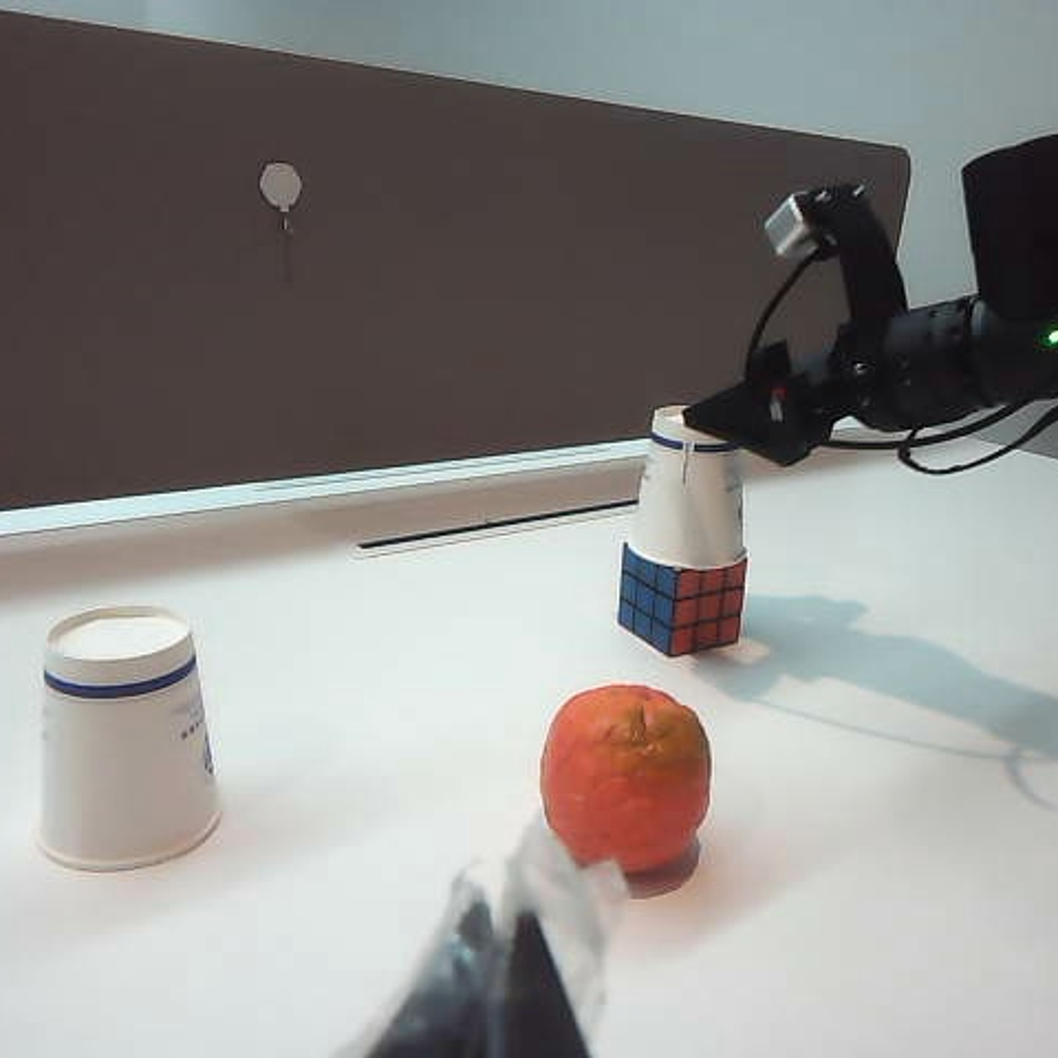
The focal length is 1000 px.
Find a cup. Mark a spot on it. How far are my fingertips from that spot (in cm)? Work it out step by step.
Where the fingertips would meet: pixel (496, 932), depth ~ 9.5 cm
Cup: pixel (126, 754), depth ~ 37.2 cm
Forward = object depth - fingertip depth = 37.2 - 9.5 = 27.7 cm
Right of the fingertips ~ -16.4 cm
Down from the fingertips ~ 4.5 cm
Straight-line distance = sqrt(forward**2 + right**2 + down**2) = sqrt(27.7**2 + (-16.4)**2 + 4.5**2) = 32.5 cm
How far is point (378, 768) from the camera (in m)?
0.47
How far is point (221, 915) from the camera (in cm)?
37.2
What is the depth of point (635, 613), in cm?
62.1
